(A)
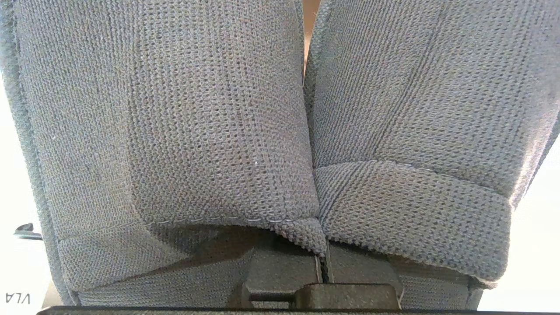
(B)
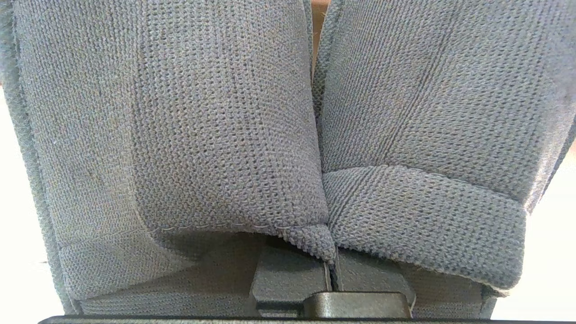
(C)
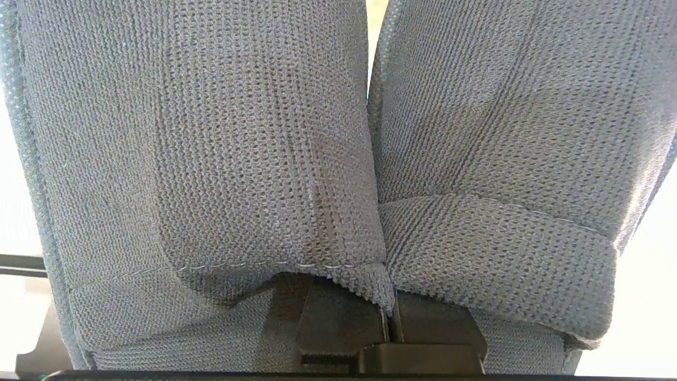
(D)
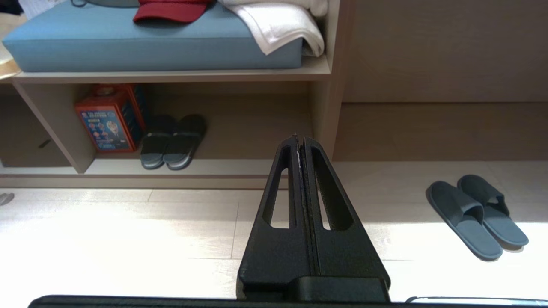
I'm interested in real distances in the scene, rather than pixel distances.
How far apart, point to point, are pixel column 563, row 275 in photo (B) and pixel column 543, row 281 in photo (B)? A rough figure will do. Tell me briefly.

About 0.06 m, straight-line.

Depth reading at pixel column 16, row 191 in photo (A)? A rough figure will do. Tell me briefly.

Approximately 0.61 m.

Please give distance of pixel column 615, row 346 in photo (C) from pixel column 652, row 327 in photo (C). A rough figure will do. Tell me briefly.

They're about 0.07 m apart.

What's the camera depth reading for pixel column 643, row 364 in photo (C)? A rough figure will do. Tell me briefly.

Around 0.57 m.

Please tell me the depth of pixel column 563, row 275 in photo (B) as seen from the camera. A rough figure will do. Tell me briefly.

0.70 m from the camera.

